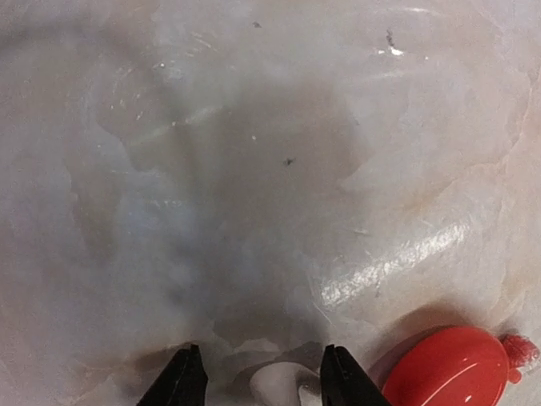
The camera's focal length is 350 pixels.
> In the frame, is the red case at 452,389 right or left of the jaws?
right
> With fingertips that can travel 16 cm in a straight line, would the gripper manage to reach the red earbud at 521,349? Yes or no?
yes
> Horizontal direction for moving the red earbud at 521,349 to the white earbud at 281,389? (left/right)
left
